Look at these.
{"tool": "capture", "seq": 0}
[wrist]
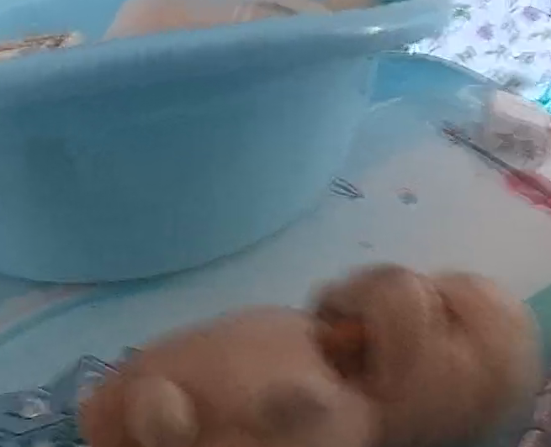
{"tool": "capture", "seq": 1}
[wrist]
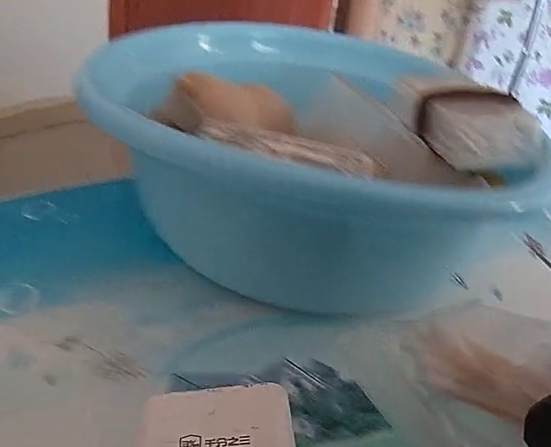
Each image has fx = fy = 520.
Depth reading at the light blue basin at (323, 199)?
184 mm
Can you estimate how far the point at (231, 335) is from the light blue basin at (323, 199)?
74 mm
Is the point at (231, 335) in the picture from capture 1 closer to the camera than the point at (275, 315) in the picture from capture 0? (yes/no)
no
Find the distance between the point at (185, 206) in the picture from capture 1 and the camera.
220 mm
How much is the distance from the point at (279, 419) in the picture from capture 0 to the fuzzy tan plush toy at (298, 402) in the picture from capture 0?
4 mm
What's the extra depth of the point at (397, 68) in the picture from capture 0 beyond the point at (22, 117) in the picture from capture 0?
246 mm
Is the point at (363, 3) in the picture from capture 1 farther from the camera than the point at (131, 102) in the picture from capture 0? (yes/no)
yes
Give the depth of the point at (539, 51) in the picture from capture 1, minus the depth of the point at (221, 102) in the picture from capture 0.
1299 mm
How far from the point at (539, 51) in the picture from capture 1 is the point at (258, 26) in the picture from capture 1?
1418 mm
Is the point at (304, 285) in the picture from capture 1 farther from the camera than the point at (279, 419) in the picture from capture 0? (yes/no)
yes
